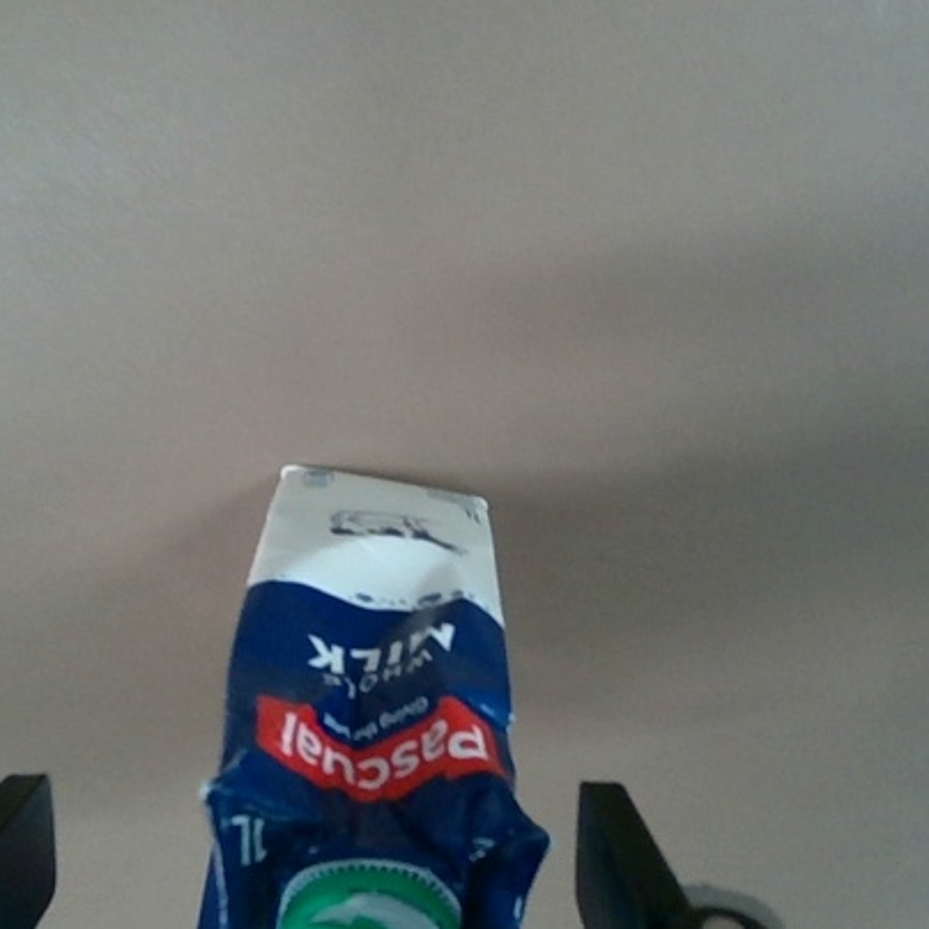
**lateral delta fingertips to the milk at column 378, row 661
Round it.**
right by 1 cm

**In camera terms, does the TCP go up or down to point at the milk?**
up

**How much does the wrist need to advance for the fingertips to be even with the milk? Round it.**
4 cm

